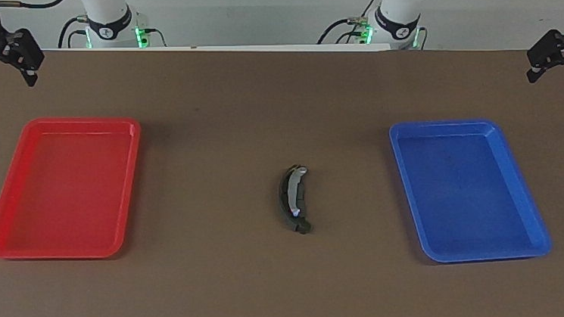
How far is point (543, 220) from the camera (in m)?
0.94
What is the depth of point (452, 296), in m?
0.88
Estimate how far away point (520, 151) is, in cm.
107.1
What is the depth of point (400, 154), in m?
1.03
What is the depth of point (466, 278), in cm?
89.6
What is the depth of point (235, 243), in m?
0.93
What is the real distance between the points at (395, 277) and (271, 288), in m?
0.24
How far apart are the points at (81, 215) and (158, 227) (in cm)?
16.2
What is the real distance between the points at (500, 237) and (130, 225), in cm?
75.2
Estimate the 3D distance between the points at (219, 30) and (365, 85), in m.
0.98
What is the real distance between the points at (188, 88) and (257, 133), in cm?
22.2
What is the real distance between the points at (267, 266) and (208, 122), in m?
0.38
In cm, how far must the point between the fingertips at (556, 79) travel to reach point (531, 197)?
31.2
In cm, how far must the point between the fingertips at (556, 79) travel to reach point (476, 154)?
31.7
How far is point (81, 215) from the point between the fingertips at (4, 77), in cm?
34.3
